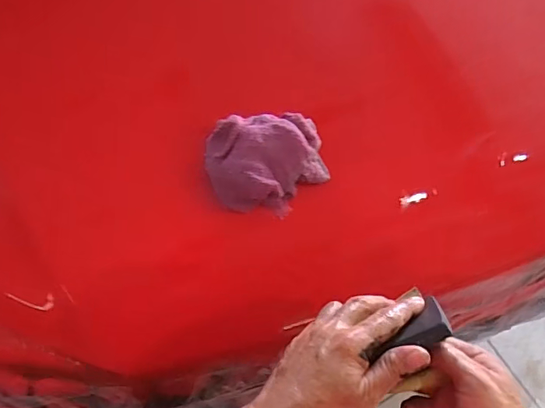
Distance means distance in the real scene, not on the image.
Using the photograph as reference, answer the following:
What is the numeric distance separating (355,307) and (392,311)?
33mm

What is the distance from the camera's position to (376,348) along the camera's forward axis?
0.389 metres

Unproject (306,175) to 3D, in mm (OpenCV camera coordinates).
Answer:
(39, -33, 533)

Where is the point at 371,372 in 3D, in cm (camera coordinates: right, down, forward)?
(8.1, 13.7, 38.0)

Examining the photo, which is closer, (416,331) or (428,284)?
(416,331)

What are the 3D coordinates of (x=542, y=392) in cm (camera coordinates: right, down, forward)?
(81.1, 56.5, 140.1)

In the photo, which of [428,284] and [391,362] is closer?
[391,362]

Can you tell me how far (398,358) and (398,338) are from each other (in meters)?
0.022

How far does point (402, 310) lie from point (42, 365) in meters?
0.399

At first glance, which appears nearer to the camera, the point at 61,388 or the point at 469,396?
the point at 469,396

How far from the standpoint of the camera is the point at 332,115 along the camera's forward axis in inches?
65.88

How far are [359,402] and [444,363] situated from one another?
3.62 inches

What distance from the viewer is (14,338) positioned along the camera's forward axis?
1.692 feet

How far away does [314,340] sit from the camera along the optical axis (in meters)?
0.397

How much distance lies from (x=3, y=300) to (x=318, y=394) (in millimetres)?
362

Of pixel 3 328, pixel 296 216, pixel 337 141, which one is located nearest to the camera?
pixel 3 328

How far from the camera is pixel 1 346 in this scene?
1.684 feet

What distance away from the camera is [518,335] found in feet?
4.684

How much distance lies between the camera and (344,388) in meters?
0.366

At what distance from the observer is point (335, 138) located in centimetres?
171.0

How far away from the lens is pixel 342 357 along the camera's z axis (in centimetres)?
37.5

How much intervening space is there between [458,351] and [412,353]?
5.7 cm

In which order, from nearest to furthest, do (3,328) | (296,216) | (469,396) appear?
(469,396)
(3,328)
(296,216)
